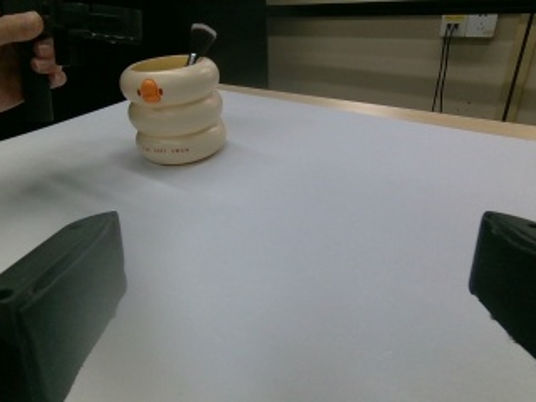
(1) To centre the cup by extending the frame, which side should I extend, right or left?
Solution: left
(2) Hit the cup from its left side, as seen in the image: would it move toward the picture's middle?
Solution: yes
